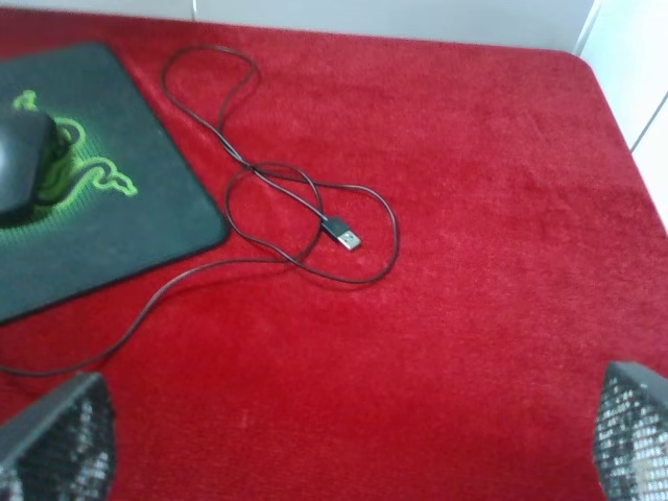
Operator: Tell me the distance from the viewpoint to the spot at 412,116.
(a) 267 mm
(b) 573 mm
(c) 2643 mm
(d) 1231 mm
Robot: b
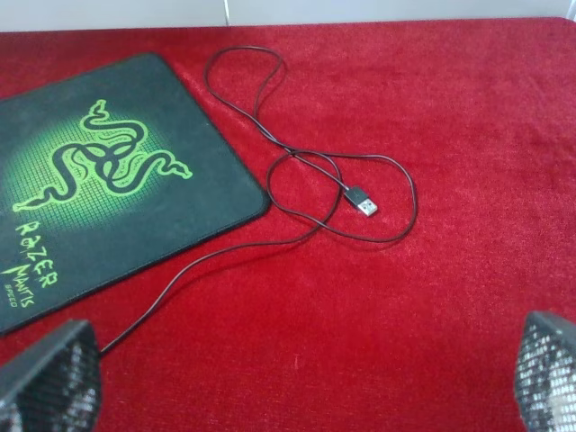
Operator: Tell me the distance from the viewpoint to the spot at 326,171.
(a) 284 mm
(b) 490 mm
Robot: b
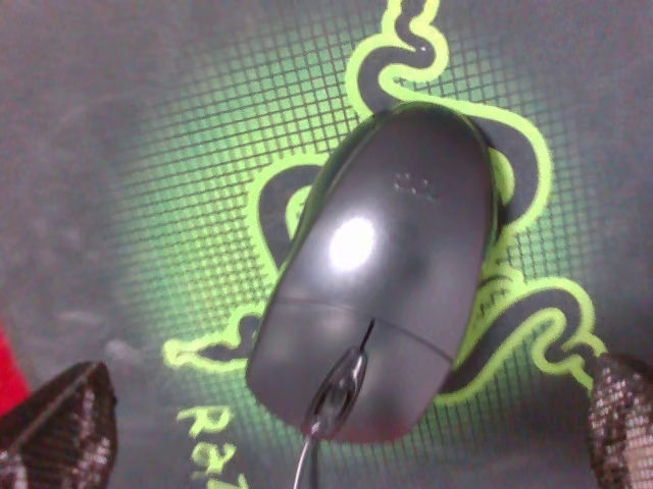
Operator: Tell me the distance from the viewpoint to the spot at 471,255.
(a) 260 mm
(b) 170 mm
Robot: b
